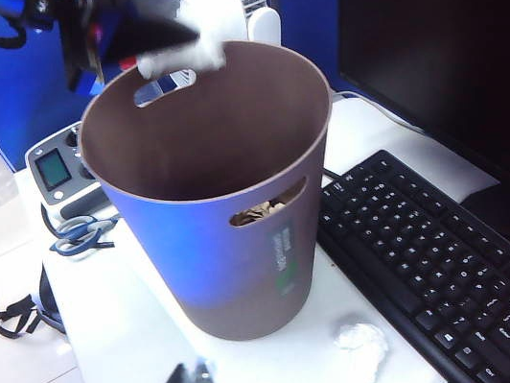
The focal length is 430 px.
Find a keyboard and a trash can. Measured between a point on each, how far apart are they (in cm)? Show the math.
Keyboard: at (443, 277), depth ≈ 46.2 cm
Trash can: at (226, 144), depth ≈ 48.4 cm
Gap in the image plane ≈ 27.0 cm
Depth gap = 48.4 − 46.2 = 2.2 cm
Total distance = √(gap in the image plane² + depth gap²) = √(27.0² + 2.2²) = 27.1 cm
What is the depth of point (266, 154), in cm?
48.1
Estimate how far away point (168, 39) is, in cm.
29.7
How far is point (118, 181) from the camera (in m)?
0.40
